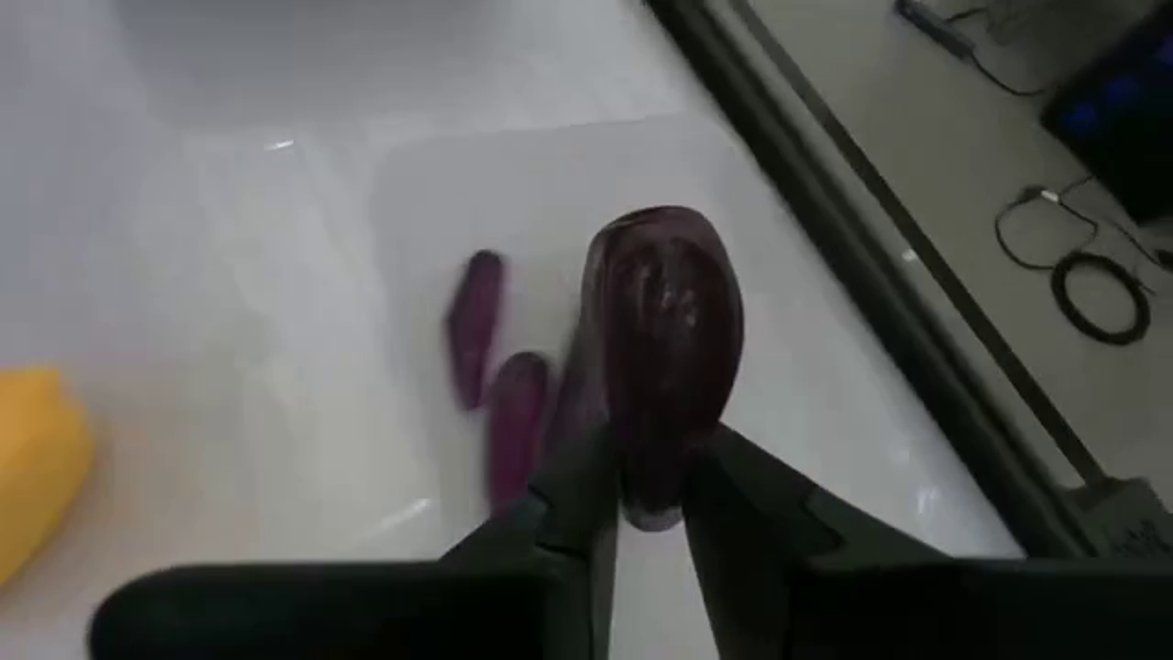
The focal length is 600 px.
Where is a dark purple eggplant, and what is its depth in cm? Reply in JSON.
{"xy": [470, 321], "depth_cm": 21.7}
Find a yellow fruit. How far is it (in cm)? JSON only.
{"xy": [46, 442], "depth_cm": 15.6}
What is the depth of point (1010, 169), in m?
1.74
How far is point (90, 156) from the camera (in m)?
0.22
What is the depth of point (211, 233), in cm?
21.6
